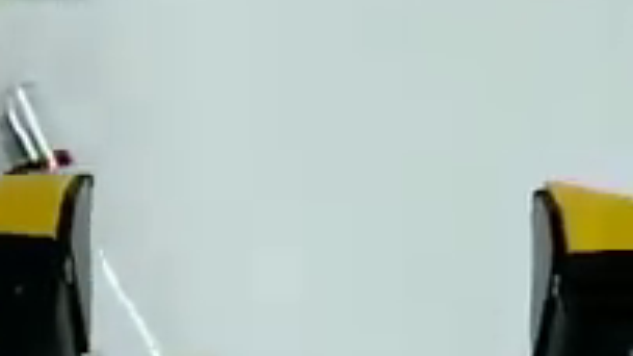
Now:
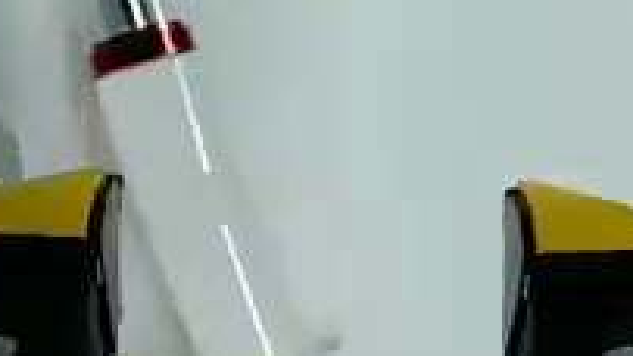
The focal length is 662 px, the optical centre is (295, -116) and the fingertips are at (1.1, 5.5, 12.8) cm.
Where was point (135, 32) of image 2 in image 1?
[31, 163]
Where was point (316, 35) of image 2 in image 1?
[174, 151]
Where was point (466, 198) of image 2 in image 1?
[343, 258]
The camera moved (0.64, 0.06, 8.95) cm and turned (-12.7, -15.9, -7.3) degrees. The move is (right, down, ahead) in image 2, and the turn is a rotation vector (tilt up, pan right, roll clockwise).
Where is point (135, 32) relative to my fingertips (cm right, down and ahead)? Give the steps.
In image 1: (31, 163)
Lens distortion: too large to triangulate
Depth ~ 21.8 cm
Right of the camera ~ -5.5 cm
Down from the camera ~ 5.1 cm
Offset = (right, down, depth) - fingertips = (-5.5, 5.1, 21.8) - (1.1, 5.5, 12.8) = (-6.6, -0.4, 9.0) cm
Between the fingers? no
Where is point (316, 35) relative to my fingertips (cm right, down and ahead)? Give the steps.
In image 1: (174, 151)
Lens distortion: too large to triangulate
Depth ~ 26.3 cm
Right of the camera = (x - centre x) * depth / focal length = (316 - 295) * 26.3 / 662 = 0.8 cm
Down from the camera = (y - centre y) * depth / focal length = (35 - (-116)) * 26.3 / 662 = 6.0 cm
Offset = (right, down, depth) - fingertips = (0.8, 6.0, 26.3) - (1.1, 5.5, 12.8) = (-0.3, 0.5, 13.5) cm
Between the fingers? no
